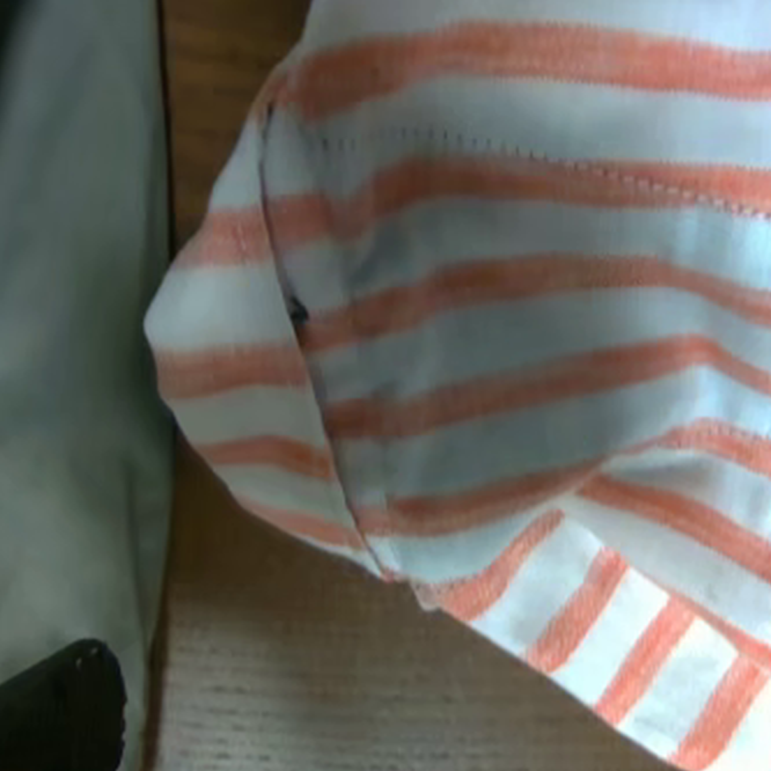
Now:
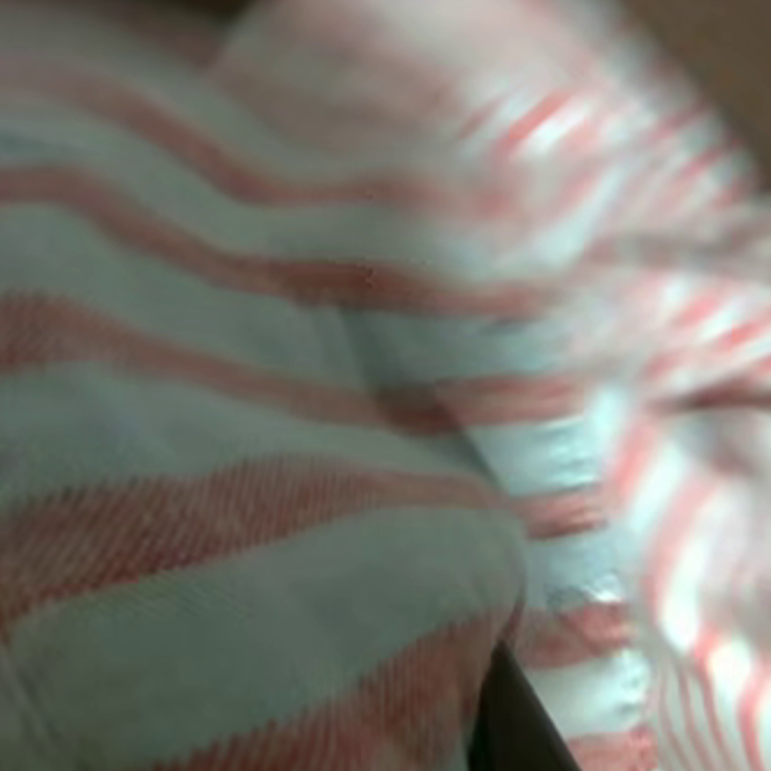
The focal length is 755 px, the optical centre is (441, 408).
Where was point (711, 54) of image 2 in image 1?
out of view
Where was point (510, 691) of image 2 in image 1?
on the gripper
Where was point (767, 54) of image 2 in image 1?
out of view
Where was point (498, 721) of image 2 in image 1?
on the gripper
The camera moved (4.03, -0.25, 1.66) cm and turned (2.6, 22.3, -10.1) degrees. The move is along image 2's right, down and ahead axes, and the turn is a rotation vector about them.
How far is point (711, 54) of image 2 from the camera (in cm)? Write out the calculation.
Same point in image 1: out of view, so can't triangulate
Depth ≈ 30.2 cm
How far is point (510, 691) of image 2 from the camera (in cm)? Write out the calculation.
Same point in image 1: it moves with the camera, so can't triangulate
Depth ≈ 7.7 cm
